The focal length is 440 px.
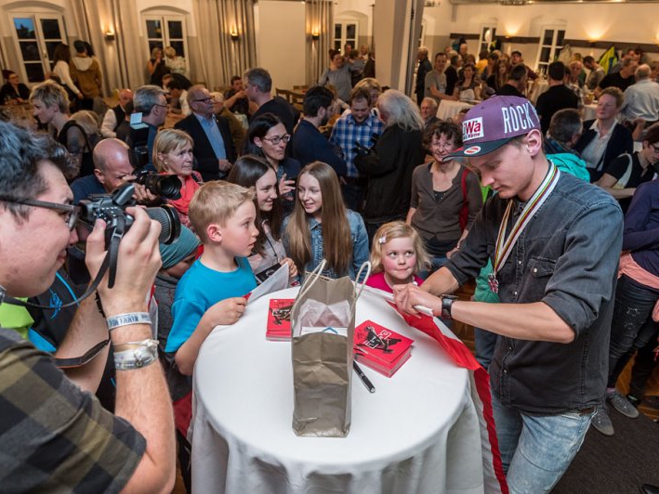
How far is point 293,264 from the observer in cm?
219

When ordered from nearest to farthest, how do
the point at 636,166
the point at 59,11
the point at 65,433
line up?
the point at 65,433 → the point at 636,166 → the point at 59,11

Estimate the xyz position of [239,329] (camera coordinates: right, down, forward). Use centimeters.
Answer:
(-33, 30, 162)

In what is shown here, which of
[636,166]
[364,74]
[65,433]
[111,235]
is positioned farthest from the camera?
[364,74]

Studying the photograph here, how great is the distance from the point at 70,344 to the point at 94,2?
1358 cm

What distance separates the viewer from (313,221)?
2598 mm

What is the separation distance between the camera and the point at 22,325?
1.24 metres

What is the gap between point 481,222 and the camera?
1794 mm

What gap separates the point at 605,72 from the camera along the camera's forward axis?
11245 mm

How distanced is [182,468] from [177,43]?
14.0m

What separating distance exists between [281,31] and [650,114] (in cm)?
1121

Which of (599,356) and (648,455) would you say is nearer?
(599,356)

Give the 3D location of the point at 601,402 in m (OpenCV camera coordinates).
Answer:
(0.96, 0.55, 1.51)

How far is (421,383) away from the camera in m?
1.36

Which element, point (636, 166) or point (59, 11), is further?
point (59, 11)

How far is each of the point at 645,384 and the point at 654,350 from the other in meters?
0.43

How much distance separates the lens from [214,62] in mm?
13623

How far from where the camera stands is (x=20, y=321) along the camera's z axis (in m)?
1.23

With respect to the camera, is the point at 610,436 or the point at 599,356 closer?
the point at 599,356

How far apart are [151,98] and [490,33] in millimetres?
15375

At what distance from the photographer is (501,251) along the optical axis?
1.59 meters

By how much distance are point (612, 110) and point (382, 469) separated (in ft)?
12.3

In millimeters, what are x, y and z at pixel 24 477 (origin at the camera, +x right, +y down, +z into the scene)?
(-475, 360, 693)
